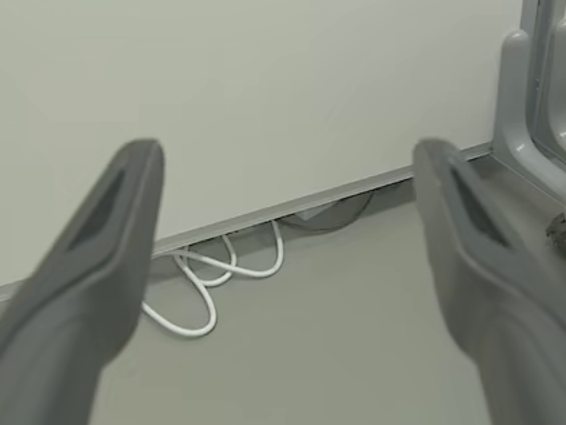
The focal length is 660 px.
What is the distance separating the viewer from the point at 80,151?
0.696 meters

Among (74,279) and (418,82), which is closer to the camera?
(74,279)

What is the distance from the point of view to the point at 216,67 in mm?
694

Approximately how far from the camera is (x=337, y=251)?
87.2 cm

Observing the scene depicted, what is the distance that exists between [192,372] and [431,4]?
0.498 m

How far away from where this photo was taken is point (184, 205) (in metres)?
0.781

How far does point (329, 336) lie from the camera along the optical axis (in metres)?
0.767

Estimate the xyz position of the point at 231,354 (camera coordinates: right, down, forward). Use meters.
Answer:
(-0.055, 0.155, 0.757)

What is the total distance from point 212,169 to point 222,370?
0.222 meters

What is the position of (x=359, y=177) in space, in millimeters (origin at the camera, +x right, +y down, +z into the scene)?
(101, -47, 854)

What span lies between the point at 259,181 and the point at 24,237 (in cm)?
27.0

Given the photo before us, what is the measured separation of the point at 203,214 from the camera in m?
0.799

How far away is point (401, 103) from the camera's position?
31.86 inches

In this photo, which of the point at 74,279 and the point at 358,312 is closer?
the point at 74,279

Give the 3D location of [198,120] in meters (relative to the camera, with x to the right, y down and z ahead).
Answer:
(-0.093, -0.102, 0.723)

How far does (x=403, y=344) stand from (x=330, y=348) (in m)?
0.082

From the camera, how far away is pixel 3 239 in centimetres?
72.5

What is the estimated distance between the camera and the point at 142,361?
76.1cm

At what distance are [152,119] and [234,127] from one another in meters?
0.095

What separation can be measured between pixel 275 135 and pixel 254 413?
302 millimetres
